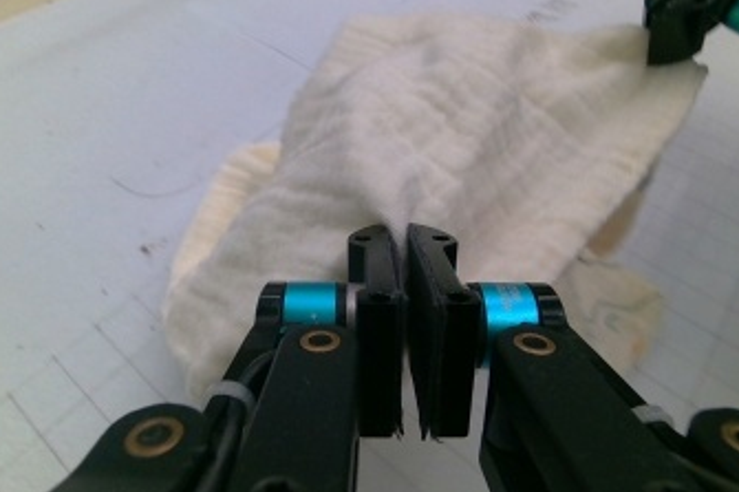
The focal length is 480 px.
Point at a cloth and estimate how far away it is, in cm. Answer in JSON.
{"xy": [479, 126], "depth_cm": 13.2}
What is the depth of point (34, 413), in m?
0.184
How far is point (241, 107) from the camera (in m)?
0.298
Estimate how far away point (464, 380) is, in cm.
7.9
